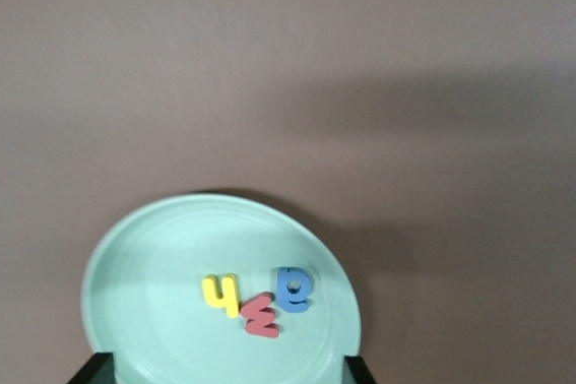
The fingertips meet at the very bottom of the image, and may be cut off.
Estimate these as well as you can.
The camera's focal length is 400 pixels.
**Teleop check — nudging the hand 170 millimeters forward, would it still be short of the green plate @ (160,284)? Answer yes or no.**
No

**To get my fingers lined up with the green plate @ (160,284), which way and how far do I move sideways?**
Left 6.1 centimeters

